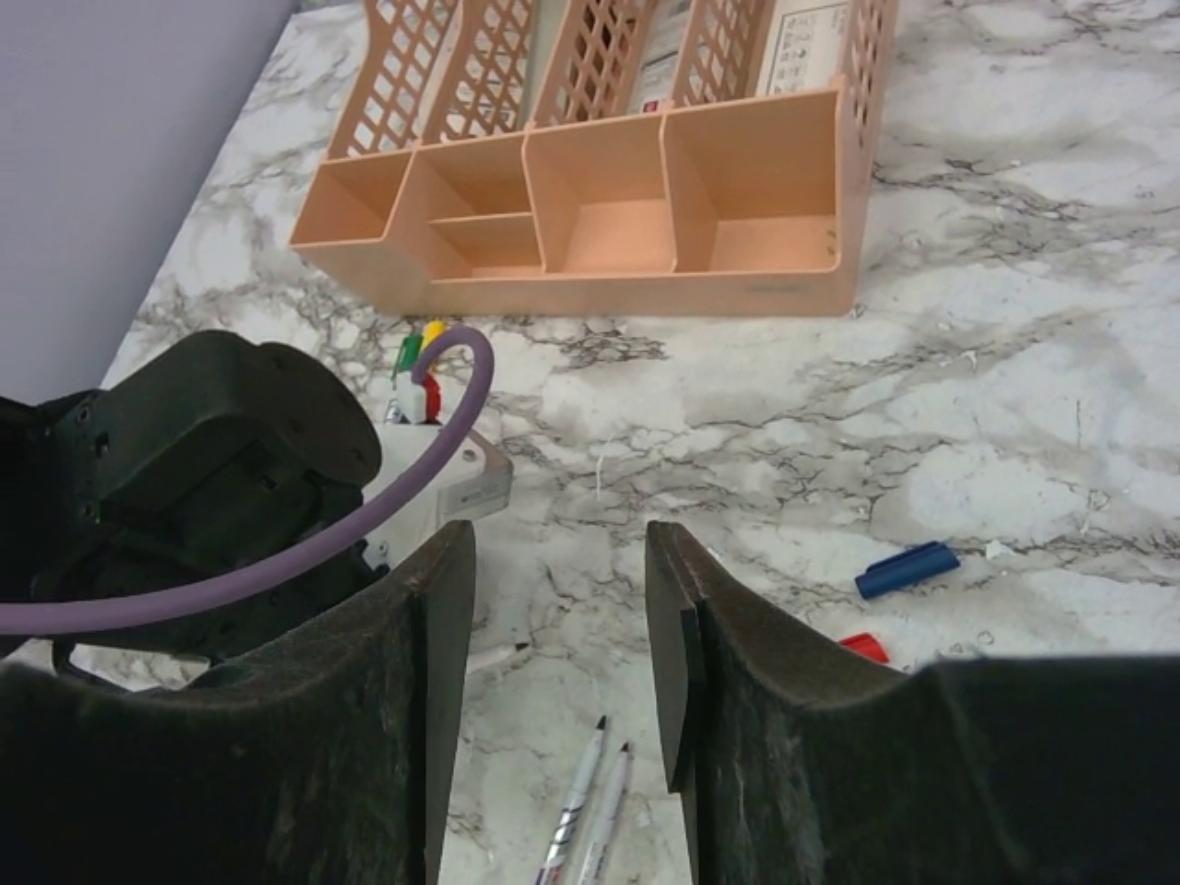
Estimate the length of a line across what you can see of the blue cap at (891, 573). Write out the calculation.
Real size ≈ 4.0 cm
Edge pixels: (858, 586), (952, 551)
Apparent size = √((952 − 858)² + (586 − 551)²) = 100 px
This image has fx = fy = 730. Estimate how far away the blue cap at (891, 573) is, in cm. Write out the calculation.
Distance = focal length × real size ÷ apparent size = 730 × 4.0 ÷ 100 = 29.2 cm
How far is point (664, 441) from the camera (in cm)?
38.7
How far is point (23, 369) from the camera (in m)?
0.64
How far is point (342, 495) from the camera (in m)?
0.23
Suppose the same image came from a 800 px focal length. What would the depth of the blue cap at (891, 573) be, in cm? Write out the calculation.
Distance = focal length × real size ÷ apparent size = 800 × 4.0 ÷ 100 = 32.0 cm
